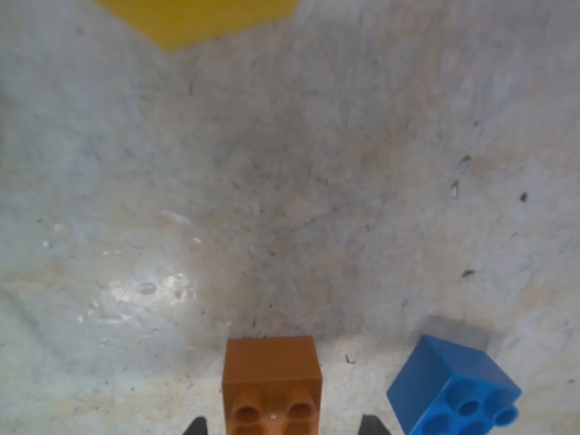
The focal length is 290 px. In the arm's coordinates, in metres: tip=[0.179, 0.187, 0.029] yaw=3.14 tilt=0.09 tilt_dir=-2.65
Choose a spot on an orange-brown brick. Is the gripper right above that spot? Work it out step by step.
Orange-brown brick: at (272, 376)
Where the gripper would land: (290, 422)
Gap right in the picture ~ -0.006 m
Gap up in the picture ~ 0.017 m
Picture right, in the arm's axes = (cos(yaw), sin(yaw)) = (cos(3.14), sin(3.14)) = (-1.000, 0.002)
Picture up, in the arm's axes = (-sin(yaw), cos(yaw)) = (-0.002, -1.000)
Move = gap right * picture right + gap up * picture up = -0.006 * (-1.000, 0.002) + 0.017 * (-0.002, -1.000) = (0.006, -0.017) m
New position = tip + move = (0.179, 0.187) + (0.006, -0.017) = (0.185, 0.170) m
Length of the move = sqrt(0.006**2 + (-0.017)**2) = 0.018 m
Lined up (within 0.02 m)? 0.018 < 0.02, so yes
